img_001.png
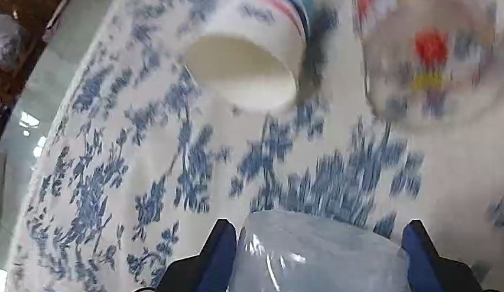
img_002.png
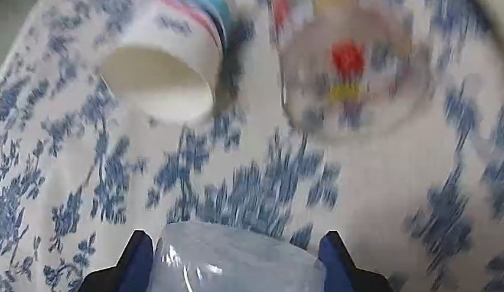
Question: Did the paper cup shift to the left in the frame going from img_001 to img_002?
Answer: Yes

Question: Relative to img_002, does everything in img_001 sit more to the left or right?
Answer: Right

